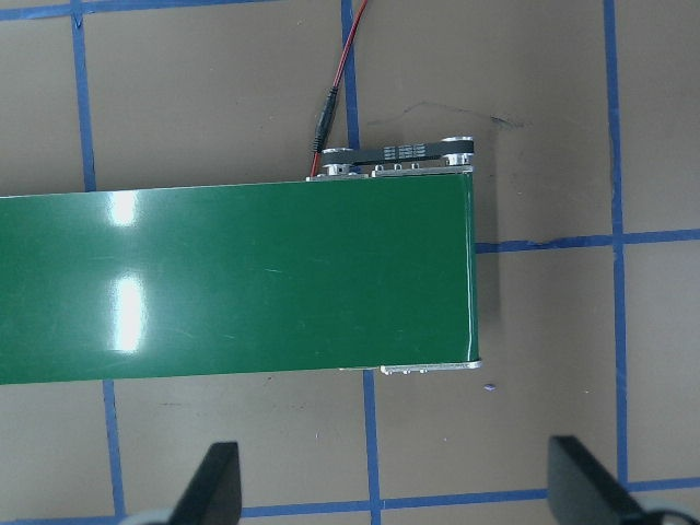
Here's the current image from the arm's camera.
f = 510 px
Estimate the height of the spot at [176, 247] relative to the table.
2.5 in
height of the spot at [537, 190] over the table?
0.0 in
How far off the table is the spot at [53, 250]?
2.5 in
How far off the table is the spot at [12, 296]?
2.5 in
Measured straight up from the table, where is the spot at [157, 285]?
2.5 in
